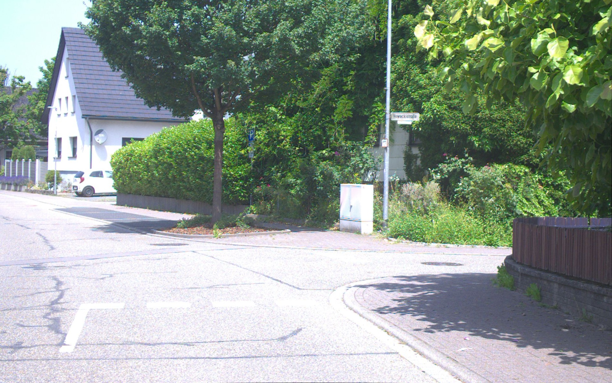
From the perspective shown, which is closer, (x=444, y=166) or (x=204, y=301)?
(x=204, y=301)

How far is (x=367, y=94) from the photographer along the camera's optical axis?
30.9 meters

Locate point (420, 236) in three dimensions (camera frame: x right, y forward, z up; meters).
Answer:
(2.56, 24.06, -1.08)

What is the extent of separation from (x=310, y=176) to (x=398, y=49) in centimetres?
555

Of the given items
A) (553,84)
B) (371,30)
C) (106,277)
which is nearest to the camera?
(553,84)

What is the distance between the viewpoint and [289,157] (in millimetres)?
32760

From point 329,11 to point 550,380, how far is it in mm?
16588

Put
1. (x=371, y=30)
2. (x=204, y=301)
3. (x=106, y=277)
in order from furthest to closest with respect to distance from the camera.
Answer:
1. (x=371, y=30)
2. (x=106, y=277)
3. (x=204, y=301)

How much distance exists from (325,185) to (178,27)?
297 inches

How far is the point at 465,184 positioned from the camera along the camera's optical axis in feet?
84.6

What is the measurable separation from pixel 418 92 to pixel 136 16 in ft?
24.8

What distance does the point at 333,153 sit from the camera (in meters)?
32.0

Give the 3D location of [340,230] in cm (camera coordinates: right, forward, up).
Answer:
(91, 2685, -104)

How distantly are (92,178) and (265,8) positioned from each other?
3695 centimetres

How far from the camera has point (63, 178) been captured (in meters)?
65.4

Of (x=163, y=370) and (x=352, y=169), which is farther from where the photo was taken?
(x=352, y=169)

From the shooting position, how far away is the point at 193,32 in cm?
2389

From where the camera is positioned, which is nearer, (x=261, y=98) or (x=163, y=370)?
(x=163, y=370)

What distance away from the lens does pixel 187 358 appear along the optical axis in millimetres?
9003

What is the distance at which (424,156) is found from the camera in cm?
2945

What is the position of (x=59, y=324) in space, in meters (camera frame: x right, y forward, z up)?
(-2.49, 11.11, -1.38)

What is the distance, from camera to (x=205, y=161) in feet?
118

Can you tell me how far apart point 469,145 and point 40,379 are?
18.7 metres
